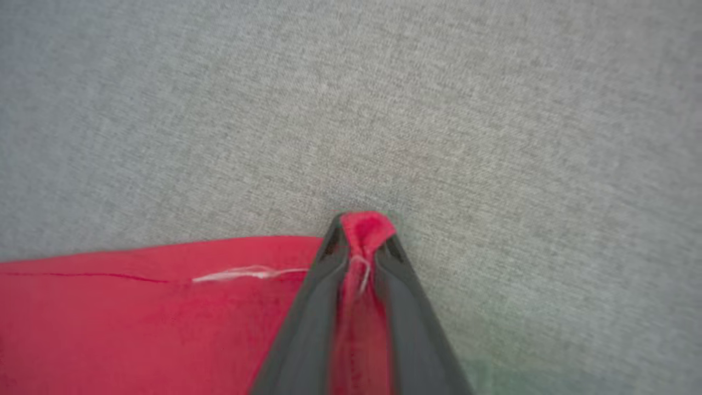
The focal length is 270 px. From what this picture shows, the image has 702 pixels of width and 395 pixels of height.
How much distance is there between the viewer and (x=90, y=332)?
0.328ft

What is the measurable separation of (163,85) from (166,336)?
0.313 feet

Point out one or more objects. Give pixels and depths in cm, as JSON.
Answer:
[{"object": "garment", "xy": [164, 313], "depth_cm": 9.8}]

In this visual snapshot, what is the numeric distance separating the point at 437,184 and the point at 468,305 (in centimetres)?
4.1

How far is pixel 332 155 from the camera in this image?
9.3 centimetres

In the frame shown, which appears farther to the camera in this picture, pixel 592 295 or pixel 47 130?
pixel 47 130

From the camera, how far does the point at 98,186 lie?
0.107 meters

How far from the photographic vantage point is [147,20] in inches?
4.19

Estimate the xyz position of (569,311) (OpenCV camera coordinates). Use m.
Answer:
(0.071, 0.037, 0.084)

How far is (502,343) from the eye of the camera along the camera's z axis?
8.7cm

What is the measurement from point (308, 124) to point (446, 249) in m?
0.063

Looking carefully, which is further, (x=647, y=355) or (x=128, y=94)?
(x=128, y=94)

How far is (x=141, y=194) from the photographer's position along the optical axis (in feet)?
0.339

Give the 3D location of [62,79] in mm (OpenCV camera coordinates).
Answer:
(-127, -52, 113)

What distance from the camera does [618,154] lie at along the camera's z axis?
0.276 ft

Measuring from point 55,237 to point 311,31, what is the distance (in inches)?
5.44

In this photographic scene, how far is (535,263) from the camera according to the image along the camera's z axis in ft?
0.282
